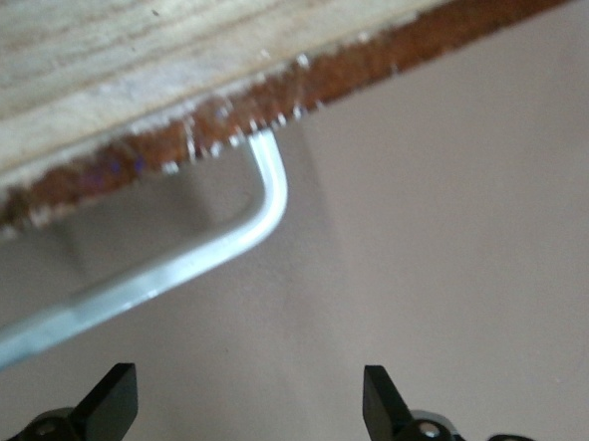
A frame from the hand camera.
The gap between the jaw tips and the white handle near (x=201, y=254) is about 6 centimeters.
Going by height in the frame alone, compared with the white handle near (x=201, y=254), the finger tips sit lower.
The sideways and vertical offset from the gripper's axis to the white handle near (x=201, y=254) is 2 centimeters to the left and 6 centimeters up.
